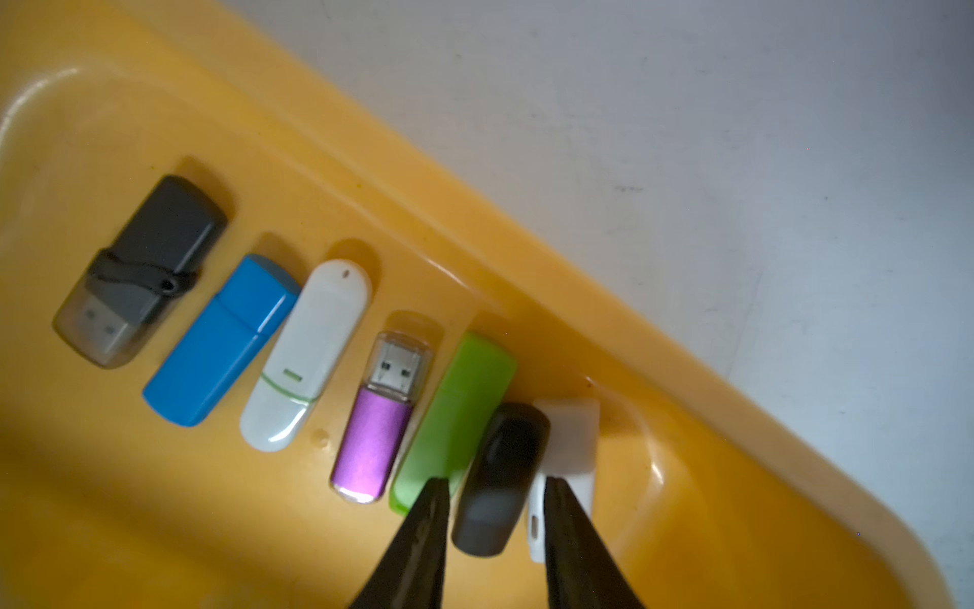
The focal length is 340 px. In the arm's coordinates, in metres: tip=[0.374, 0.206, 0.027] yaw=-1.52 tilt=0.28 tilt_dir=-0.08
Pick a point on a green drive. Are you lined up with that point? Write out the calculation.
Green drive: at (463, 395)
Where the gripper would land: (486, 481)
Error right in the picture ≈ -0.007 m
Error up in the picture ≈ 0.023 m
Picture right, in the arm's axes = (cos(yaw), sin(yaw)) = (cos(-1.52), sin(-1.52)) = (0.051, -0.999)
Picture up, in the arm's axes = (-sin(yaw), cos(yaw)) = (0.999, 0.051)
Move = error right × picture right + error up × picture up = -0.007 × (0.051, -0.999) + 0.023 × (0.999, 0.051) = (0.023, 0.008) m
Target = tip + move = (0.374, 0.206) + (0.023, 0.008) = (0.397, 0.214) m
Length of the move = √(0.023² + 0.008²) = 0.024 m
Lined up (within 0.02 m)? 0.024 ≥ 0.02, so no
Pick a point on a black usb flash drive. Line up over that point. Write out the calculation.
Black usb flash drive: at (501, 458)
Where the gripper would land: (486, 481)
Error right in the picture ≈ 0.004 m
Error up in the picture ≈ 0.008 m
Picture right, in the arm's axes = (cos(yaw), sin(yaw)) = (cos(-1.52), sin(-1.52)) = (0.051, -0.999)
Picture up, in the arm's axes = (-sin(yaw), cos(yaw)) = (0.999, 0.051)
Move = error right × picture right + error up × picture up = 0.004 × (0.051, -0.999) + 0.008 × (0.999, 0.051) = (0.008, -0.004) m
Target = tip + move = (0.374, 0.206) + (0.008, -0.004) = (0.382, 0.202) m
Length of the move = √(0.008² + (-0.004)²) = 0.009 m
Lined up before the move (within 0.02 m)? 0.009 < 0.02, so yes
